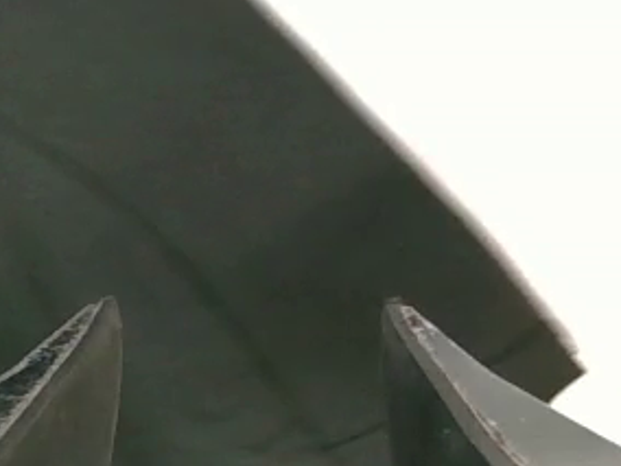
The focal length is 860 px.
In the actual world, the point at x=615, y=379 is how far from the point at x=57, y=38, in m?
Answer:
My estimate is 0.162m.
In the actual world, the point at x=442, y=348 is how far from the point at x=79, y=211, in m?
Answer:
My estimate is 0.109m.
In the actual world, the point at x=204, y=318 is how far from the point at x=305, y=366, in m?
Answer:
My estimate is 0.028m.
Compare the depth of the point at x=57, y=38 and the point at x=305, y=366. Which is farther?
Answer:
The more distant is the point at x=305, y=366.
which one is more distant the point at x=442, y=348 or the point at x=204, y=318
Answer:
The point at x=204, y=318 is further away.
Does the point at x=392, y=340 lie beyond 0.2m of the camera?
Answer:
No
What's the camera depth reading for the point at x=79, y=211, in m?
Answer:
0.201m or so.
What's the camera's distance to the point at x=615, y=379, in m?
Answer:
Approximately 0.225m.
